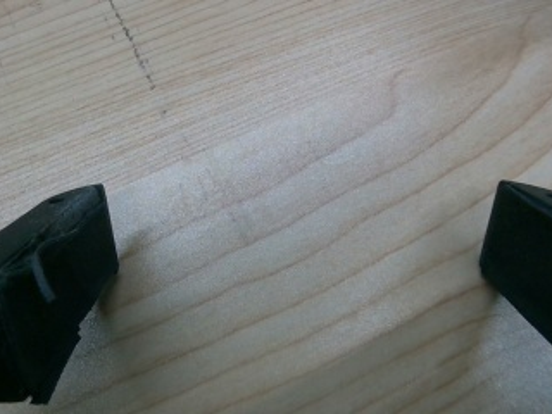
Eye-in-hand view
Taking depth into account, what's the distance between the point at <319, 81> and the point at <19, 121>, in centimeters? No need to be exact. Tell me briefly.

Measured in 3D, the distance from the point at <319, 81> to the point at <19, 121> is 10 cm.

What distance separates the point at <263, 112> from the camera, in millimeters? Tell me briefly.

The point at <263, 112> sits 118 mm from the camera.

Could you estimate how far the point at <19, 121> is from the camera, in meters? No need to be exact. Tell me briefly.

Seen from the camera, the point at <19, 121> lies at a depth of 0.12 m.

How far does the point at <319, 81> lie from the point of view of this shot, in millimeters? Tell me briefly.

The point at <319, 81> lies at roughly 123 mm from the camera.

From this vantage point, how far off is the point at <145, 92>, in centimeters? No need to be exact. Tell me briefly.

Along the camera's viewing axis, the point at <145, 92> is 12 cm out.

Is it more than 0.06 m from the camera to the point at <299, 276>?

yes

